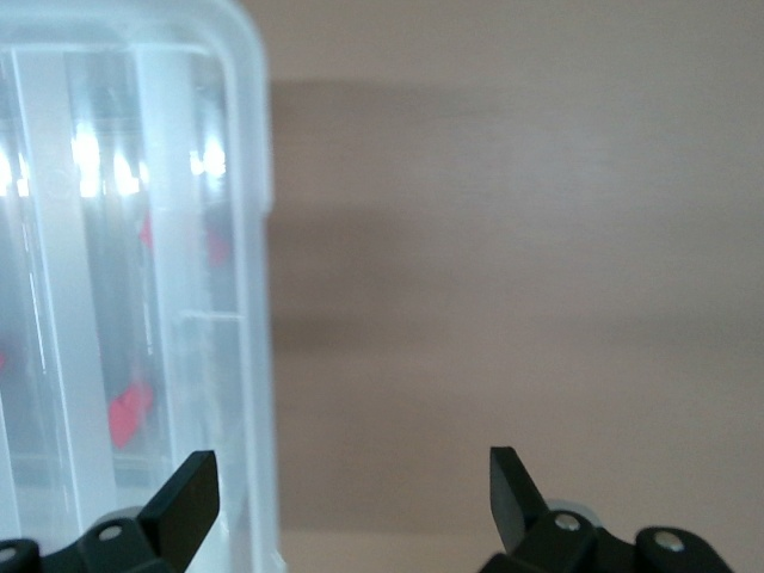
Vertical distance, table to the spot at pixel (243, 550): 0.160 meters
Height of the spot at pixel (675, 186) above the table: 0.000 meters
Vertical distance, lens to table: 0.405 meters
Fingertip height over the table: 0.255 meters
